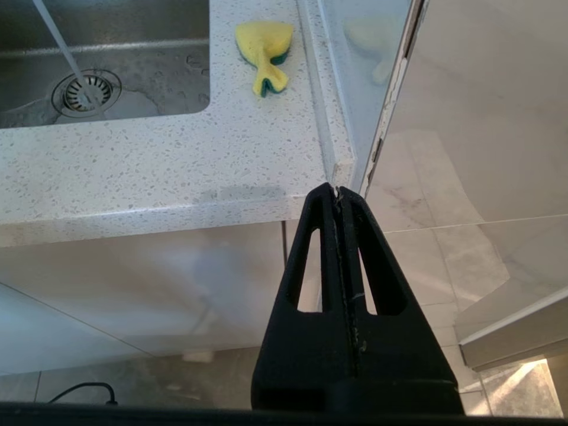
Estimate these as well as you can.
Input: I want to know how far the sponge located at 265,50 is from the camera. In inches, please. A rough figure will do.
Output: roughly 15 in
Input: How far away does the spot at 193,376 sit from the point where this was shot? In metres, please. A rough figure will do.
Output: roughly 1.04 m
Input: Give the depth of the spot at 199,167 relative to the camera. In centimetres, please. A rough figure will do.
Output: roughly 33 cm
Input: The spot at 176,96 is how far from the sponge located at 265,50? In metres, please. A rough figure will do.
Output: roughly 0.34 m
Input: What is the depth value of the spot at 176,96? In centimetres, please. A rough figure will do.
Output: roughly 67 cm
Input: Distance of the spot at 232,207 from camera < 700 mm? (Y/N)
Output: Y
